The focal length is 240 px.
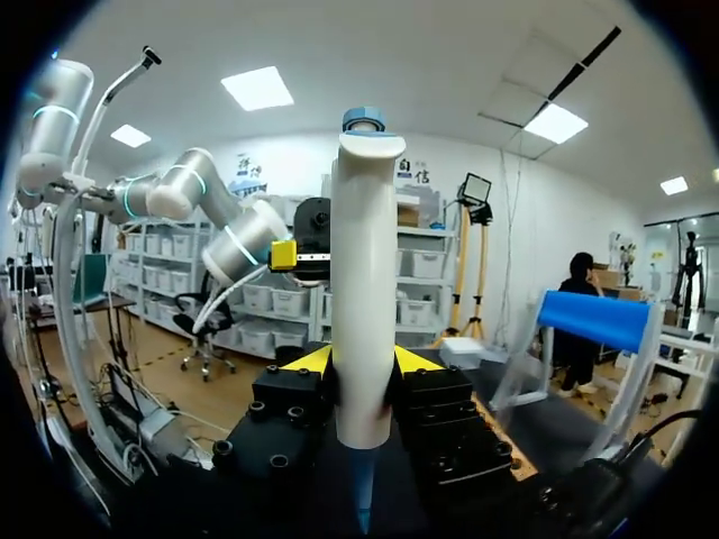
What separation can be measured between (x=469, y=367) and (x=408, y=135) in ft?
8.622

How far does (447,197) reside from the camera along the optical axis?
8.071ft

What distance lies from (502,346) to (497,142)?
250.3 centimetres

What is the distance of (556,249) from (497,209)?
1.111 metres

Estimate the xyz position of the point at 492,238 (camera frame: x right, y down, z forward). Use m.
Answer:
(1.466, -0.266, 2.424)

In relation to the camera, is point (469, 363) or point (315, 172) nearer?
point (469, 363)

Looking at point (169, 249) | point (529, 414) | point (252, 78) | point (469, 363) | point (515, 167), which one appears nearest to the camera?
point (529, 414)

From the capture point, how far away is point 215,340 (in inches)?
79.45

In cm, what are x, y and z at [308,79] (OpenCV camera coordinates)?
(-50.7, -165.9, 163.9)

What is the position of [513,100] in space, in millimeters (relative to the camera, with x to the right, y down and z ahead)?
(1394, -1503, 1489)

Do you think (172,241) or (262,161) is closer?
(172,241)

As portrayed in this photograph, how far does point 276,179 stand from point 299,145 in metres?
0.497

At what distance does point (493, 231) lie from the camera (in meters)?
2.427

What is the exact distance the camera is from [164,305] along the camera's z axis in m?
2.058

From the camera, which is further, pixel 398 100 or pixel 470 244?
pixel 470 244

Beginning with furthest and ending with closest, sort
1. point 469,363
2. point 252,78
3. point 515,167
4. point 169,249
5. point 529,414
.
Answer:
point 515,167 > point 169,249 > point 252,78 > point 469,363 > point 529,414

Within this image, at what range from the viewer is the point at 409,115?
7.059 feet

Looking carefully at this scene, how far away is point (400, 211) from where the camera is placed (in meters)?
2.201

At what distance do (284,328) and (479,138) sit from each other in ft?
9.946

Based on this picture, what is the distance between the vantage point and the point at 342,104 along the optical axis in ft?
6.772

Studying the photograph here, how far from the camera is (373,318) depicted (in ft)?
0.273

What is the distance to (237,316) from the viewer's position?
2.296 m

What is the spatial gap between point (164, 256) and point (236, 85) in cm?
204.6
